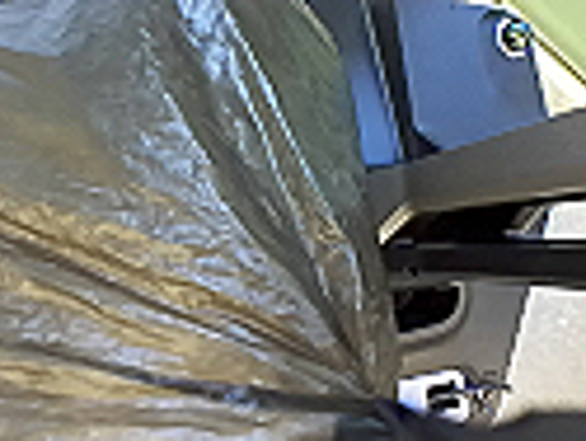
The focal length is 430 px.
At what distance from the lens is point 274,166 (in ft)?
0.472

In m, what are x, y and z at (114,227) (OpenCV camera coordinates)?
(-0.053, 0.002, 0.126)

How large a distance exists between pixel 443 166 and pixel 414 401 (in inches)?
12.69

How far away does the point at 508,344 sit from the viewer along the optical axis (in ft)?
1.719

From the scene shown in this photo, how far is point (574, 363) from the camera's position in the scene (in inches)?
45.29

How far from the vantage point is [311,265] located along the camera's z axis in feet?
0.437

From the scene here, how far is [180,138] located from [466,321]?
45.4cm

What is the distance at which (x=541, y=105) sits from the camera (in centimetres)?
59.8

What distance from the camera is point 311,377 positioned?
119mm

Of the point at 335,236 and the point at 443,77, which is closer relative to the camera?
the point at 335,236

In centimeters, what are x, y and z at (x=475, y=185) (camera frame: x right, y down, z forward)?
(10.0, -1.9, 23.2)

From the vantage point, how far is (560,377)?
1129 mm

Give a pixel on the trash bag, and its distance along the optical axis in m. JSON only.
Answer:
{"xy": [133, 222], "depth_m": 0.126}

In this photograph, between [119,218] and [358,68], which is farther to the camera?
[358,68]

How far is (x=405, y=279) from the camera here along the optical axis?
0.979 ft

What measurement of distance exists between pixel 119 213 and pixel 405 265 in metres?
0.213

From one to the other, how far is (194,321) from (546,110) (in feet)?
2.101

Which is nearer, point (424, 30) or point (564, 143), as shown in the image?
point (564, 143)
